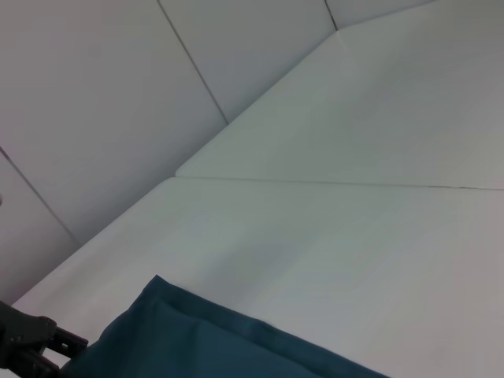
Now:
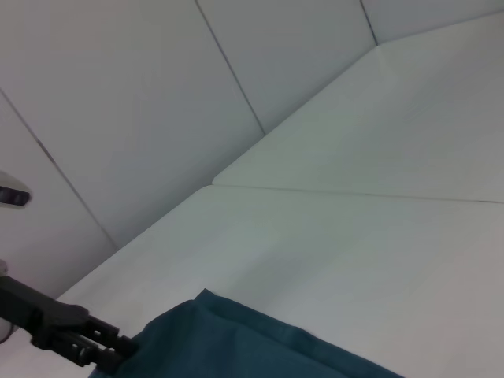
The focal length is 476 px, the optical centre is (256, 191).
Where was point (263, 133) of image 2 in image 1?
[226, 122]
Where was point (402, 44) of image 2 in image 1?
[361, 29]
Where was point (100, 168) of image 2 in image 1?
[57, 165]
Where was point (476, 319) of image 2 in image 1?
[428, 303]
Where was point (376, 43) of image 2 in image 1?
[335, 28]
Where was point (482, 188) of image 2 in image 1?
[435, 172]
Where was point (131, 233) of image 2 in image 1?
[94, 230]
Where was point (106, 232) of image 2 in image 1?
[68, 230]
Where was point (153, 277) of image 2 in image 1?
[116, 275]
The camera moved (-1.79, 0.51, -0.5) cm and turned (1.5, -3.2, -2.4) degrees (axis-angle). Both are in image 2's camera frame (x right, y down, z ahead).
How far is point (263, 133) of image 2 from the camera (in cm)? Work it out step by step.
Same point in image 1: (226, 122)
Lens distortion: small
Corrected for the turn = (226, 122) rotated by (-1.5, 3.2, 2.4) degrees = (255, 134)
Shift in x = 255 - 263 = -8 px, too small to triangulate
Depth by eye ≈ 105.5 cm
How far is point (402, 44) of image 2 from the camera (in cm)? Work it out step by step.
Same point in image 1: (361, 29)
Lens distortion: small
Corrected for the turn = (361, 29) rotated by (-1.5, 3.2, 2.4) degrees = (395, 46)
Shift in x = 395 - 402 = -7 px, too small to triangulate
Depth by eye ≈ 108.9 cm
